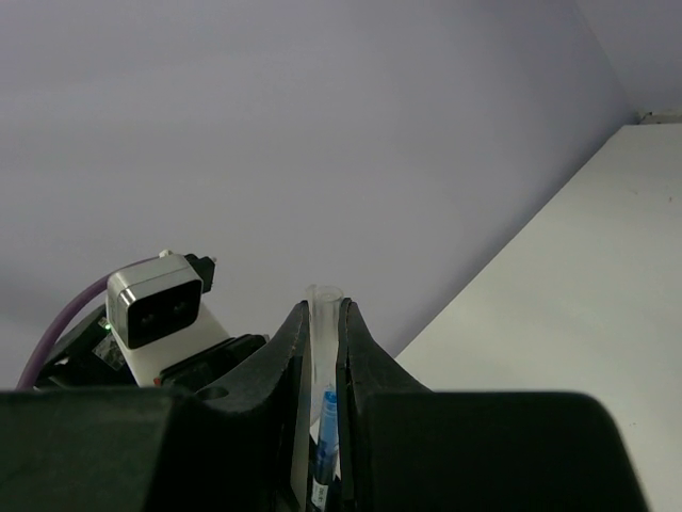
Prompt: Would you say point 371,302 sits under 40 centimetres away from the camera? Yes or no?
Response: no

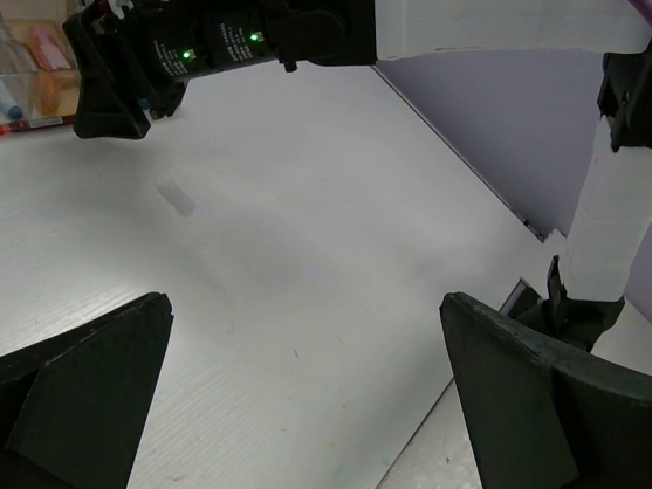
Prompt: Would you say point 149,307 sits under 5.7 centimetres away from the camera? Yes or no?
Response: no

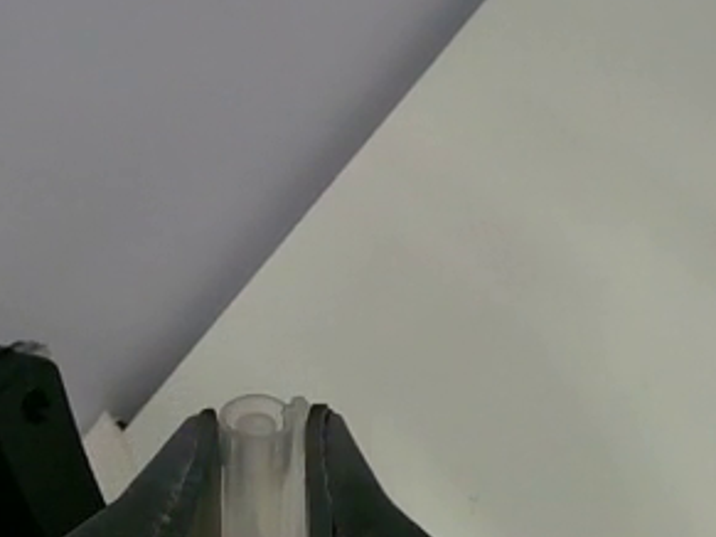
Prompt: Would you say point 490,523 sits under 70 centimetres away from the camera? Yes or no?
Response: yes

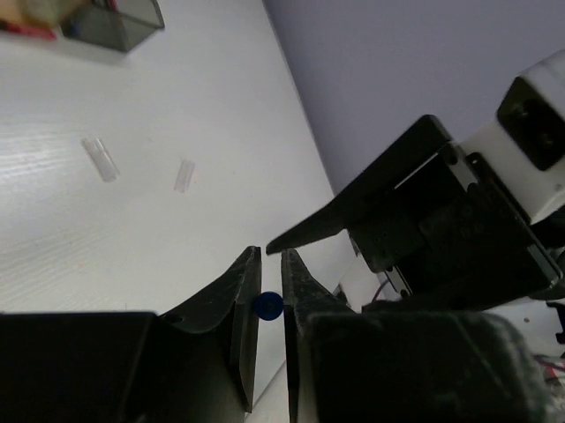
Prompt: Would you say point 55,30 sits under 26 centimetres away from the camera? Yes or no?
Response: no

